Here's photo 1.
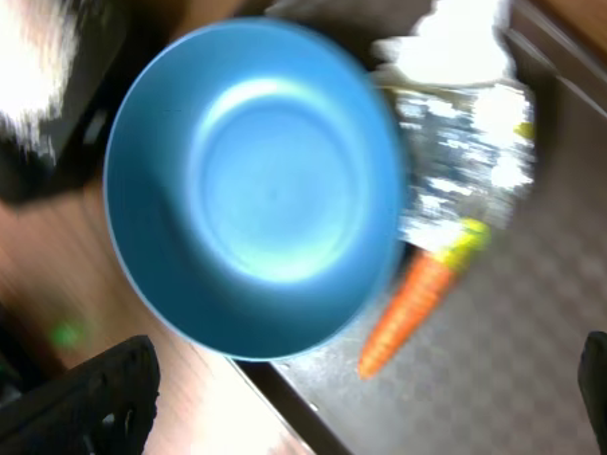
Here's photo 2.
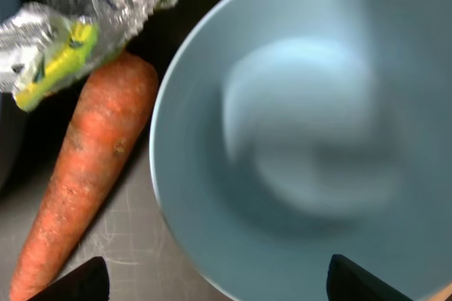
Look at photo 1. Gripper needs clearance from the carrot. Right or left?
left
